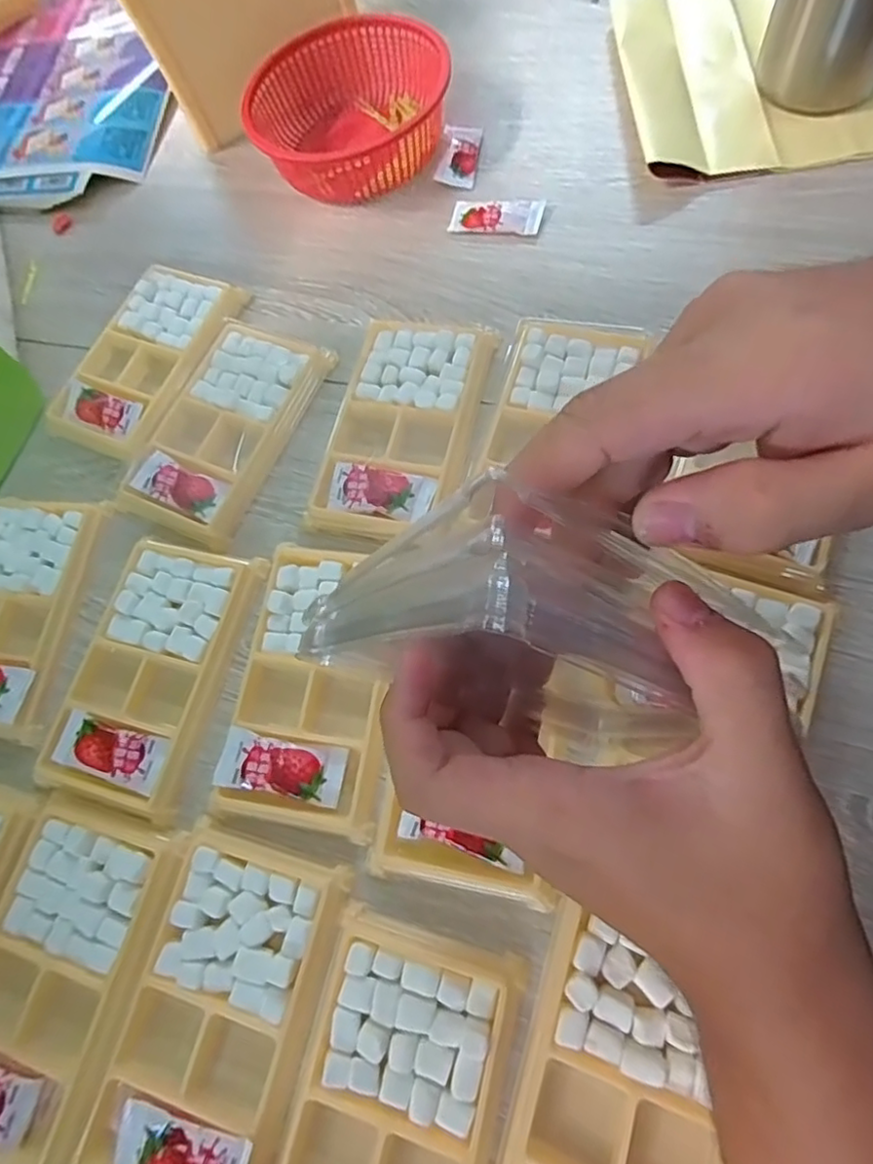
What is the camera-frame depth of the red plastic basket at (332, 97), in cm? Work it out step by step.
Opposite edges: (240, 107), (445, 107)
True span across the view ≈ 13.8 cm
Span in the image = 445 - 240 = 205 px
Focal length ≈ 610 px
Distance from the camera = focal length * true span / span in the image = 610 * 13.8 / 205 = 41.1 cm
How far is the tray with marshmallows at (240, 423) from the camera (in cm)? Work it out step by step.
Opposite edges: (280, 338), (166, 528)
True span across the view ≈ 12.8 cm
Span in the image = sqrt((280 - 166)^2 + (528 - 338)^2) = 222 px
Distance from the camera = focal length * true span / span in the image = 610 * 12.8 / 222 = 35.2 cm
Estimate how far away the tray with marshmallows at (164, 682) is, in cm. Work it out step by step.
Opposite edges: (192, 548), (99, 802)
True span across the view ≈ 13.8 cm
Span in the image = sqrt((192 - 99)^2 + (802 - 548)^2) = 270 px
Distance from the camera = focal length * true span / span in the image = 610 * 13.8 / 270 = 31.2 cm
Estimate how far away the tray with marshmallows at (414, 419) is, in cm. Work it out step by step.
Opposite edges: (442, 325), (373, 541)
True span across the view ≈ 12.5 cm
Span in the image = sqrt((442 - 373)^2 + (541 - 325)^2) = 227 px
Distance from the camera = focal length * true span / span in the image = 610 * 12.5 / 227 = 33.6 cm
